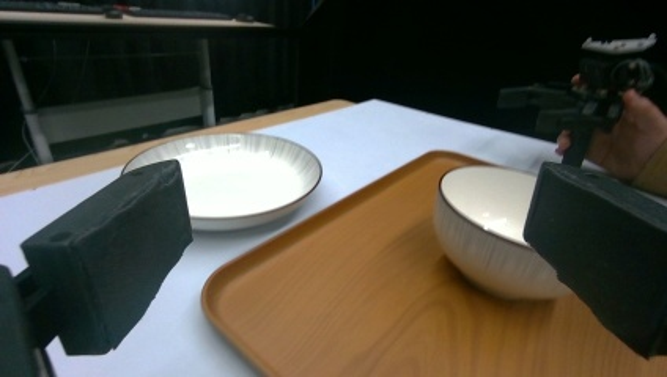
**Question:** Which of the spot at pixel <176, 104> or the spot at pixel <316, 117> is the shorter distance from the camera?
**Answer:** the spot at pixel <316, 117>

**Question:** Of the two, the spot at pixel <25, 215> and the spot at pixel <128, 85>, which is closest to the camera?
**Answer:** the spot at pixel <25, 215>

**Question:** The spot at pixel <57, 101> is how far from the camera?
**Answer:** about 1.38 meters

